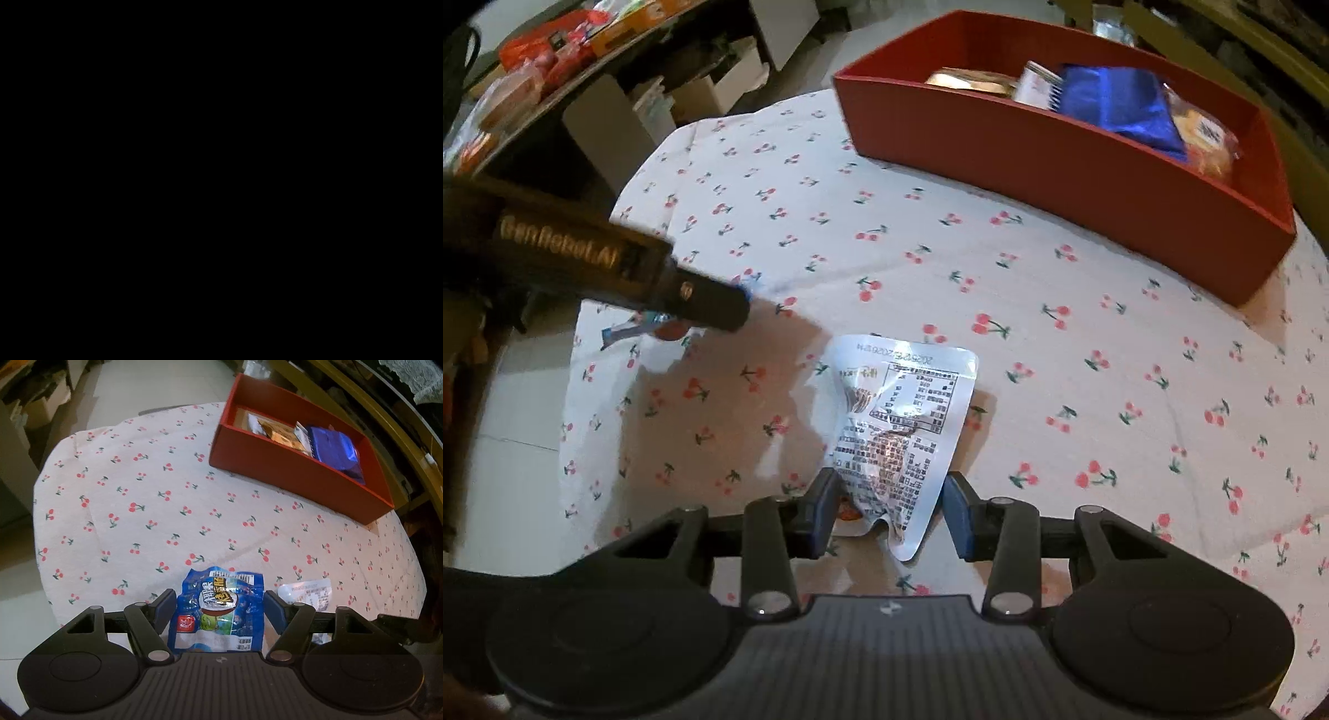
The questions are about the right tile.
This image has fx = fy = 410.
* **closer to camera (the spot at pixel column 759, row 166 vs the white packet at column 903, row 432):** the white packet at column 903, row 432
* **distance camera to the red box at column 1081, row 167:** 18 cm
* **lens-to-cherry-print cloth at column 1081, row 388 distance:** 18 cm
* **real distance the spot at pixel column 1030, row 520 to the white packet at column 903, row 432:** 7 cm
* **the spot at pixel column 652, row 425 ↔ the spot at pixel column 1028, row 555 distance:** 21 cm
